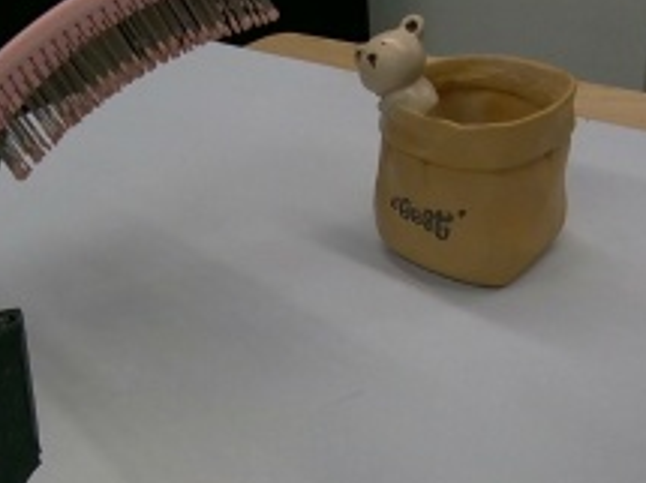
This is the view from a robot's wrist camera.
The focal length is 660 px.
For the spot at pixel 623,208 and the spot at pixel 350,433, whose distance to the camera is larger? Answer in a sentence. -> Comparing the spot at pixel 350,433 and the spot at pixel 623,208, the more distant object is the spot at pixel 623,208.
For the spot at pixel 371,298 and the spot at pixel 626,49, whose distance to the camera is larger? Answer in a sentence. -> Comparing the spot at pixel 626,49 and the spot at pixel 371,298, the more distant object is the spot at pixel 626,49.
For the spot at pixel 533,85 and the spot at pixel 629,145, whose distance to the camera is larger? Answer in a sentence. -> Comparing the spot at pixel 629,145 and the spot at pixel 533,85, the more distant object is the spot at pixel 629,145.
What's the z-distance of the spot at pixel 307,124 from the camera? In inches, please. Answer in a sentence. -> The image puts the spot at pixel 307,124 at a depth of 18.1 inches.
